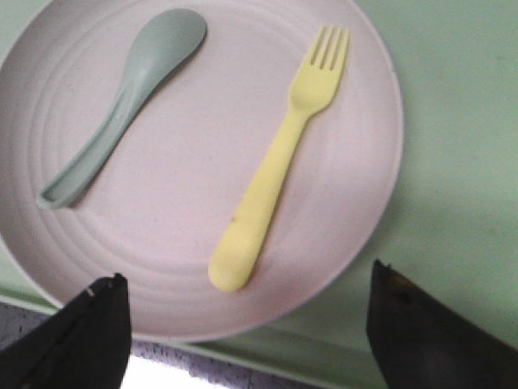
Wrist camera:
Closer to the jaws, the plate at 149,222 or is it the fork at 314,85?
Options: the plate | the fork
the plate
Which way should the end effector shift to line up with the tray at 447,232, left or right?
Options: right | left
right
How far is the spoon at 172,35 in front of your fingers, counting only the direction they point?
Options: 3.7 inches | 6.8 inches
6.8 inches
